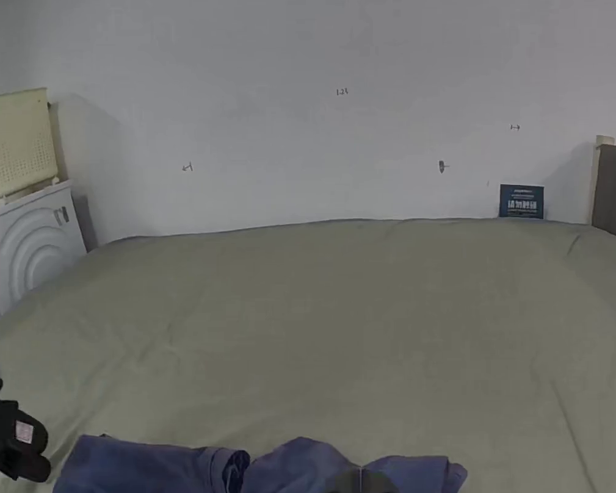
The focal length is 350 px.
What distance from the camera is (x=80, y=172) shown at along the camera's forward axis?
58.96 inches

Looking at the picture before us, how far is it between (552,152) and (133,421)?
142.4 cm

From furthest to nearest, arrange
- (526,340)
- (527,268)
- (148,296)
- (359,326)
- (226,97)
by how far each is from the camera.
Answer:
1. (226,97)
2. (148,296)
3. (527,268)
4. (359,326)
5. (526,340)

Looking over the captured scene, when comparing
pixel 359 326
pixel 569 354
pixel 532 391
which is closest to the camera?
pixel 532 391

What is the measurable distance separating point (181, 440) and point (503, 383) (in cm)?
40.1

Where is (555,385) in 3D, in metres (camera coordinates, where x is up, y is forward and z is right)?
(-0.164, 0.332, 0.310)

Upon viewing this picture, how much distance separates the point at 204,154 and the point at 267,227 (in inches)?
16.26

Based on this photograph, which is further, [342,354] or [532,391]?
[342,354]

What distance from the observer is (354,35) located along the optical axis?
109.7 cm

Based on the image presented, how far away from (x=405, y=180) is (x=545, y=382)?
96.4 centimetres

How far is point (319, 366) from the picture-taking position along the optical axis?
17.57 inches

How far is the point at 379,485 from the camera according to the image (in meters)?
0.080

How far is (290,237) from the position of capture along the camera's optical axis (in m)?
1.099

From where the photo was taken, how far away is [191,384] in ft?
1.449

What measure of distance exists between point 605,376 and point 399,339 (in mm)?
309

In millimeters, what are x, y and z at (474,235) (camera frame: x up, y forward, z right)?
(45, 917, 470)

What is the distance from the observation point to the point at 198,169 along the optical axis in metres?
1.371

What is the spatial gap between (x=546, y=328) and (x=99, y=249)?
1.565 metres

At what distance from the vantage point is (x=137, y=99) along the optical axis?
52.33 inches

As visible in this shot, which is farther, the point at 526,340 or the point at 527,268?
the point at 527,268

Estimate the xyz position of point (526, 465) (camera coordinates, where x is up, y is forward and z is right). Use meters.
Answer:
(-0.208, 0.243, 0.212)

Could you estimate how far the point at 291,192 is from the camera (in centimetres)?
131.9

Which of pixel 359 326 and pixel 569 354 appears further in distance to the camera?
pixel 359 326
